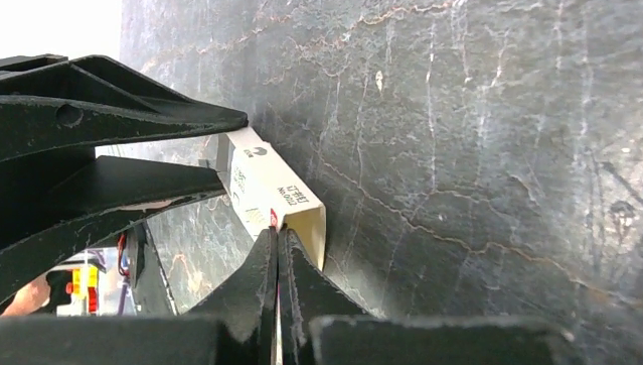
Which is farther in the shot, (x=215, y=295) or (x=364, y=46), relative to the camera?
(x=364, y=46)

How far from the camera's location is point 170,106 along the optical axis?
0.195m

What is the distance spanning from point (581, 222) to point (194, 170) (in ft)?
0.564

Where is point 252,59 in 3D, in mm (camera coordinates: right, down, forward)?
(-34, -60, 211)

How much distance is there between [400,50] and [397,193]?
0.129 ft

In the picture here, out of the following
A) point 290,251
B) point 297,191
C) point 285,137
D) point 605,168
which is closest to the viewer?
point 605,168

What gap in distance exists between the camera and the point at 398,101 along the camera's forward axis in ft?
0.407

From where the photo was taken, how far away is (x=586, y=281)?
0.082 meters

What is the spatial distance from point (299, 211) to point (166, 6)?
1.005 ft

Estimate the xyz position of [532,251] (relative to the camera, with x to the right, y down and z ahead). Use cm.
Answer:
(4.2, 1.4, 9.1)

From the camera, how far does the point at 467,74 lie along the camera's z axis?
10.5 centimetres

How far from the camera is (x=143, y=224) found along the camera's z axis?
1.531ft

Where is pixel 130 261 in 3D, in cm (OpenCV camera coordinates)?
(-22.7, 9.4, 49.6)

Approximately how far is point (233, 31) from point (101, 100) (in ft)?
0.274

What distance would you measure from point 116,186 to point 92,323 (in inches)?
6.95

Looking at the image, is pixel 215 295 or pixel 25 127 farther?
pixel 25 127

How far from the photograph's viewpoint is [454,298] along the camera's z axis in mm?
107

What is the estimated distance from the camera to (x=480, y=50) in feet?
0.333

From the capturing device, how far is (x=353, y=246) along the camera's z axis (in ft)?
0.464

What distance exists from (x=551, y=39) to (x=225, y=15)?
7.65 inches

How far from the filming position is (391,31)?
4.97 inches

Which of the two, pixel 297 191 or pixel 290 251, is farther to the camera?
pixel 297 191

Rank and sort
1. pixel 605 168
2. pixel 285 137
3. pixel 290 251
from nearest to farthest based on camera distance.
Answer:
pixel 605 168
pixel 290 251
pixel 285 137
